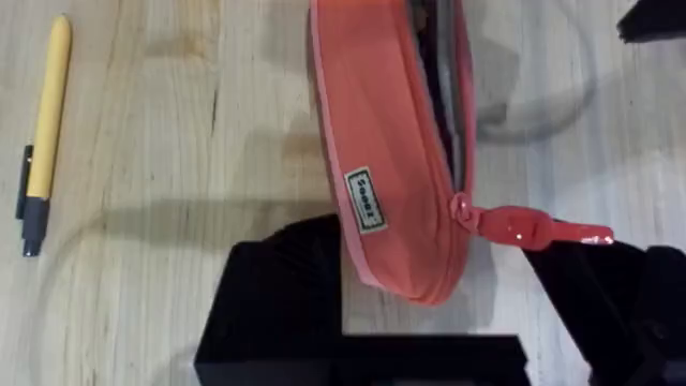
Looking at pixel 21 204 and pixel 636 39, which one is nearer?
pixel 636 39

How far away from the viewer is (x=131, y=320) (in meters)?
0.23

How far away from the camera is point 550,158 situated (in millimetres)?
299

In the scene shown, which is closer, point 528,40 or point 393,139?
point 393,139

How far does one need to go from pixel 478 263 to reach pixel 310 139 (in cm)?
14.6

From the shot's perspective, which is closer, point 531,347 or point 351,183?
point 351,183

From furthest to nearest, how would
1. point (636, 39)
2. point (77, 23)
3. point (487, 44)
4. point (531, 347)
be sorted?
point (487, 44)
point (531, 347)
point (77, 23)
point (636, 39)

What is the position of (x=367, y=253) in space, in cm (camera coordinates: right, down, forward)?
(1.6, 3.3, 23.0)

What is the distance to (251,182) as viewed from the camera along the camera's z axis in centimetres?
25.4

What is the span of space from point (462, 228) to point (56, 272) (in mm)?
227

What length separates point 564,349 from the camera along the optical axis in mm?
279

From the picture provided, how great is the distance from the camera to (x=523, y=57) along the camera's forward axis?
308 mm

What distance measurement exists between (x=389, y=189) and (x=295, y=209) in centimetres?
7.9

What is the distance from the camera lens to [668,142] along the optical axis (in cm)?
32.3

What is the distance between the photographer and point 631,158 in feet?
1.03

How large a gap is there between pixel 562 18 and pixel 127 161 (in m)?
0.35

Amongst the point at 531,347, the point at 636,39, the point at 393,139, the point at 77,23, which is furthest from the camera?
the point at 531,347

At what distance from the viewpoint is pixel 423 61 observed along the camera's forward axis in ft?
0.64

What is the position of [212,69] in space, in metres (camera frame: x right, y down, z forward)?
(-0.085, -0.085, 0.259)

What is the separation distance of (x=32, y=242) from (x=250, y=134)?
138mm

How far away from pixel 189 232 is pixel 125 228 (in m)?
0.04

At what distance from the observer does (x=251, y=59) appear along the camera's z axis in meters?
0.27

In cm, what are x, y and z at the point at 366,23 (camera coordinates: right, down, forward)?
(1.4, -9.3, 21.0)
